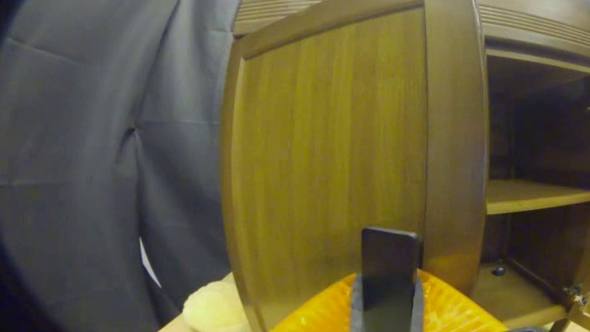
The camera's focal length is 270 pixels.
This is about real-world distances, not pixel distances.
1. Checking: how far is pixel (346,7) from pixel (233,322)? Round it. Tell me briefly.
Just about 59 cm.
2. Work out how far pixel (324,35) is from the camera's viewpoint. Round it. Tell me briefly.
I'd estimate 19 cm.
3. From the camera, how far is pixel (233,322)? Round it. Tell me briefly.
Approximately 45 cm.
